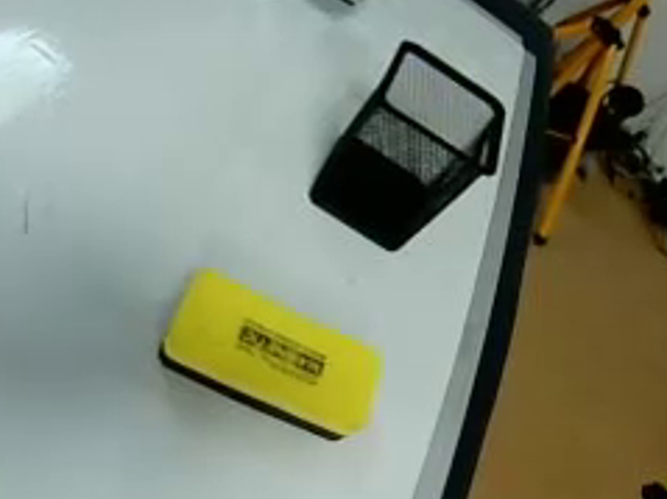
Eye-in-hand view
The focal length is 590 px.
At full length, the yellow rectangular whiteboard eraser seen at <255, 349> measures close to 10.8 cm.
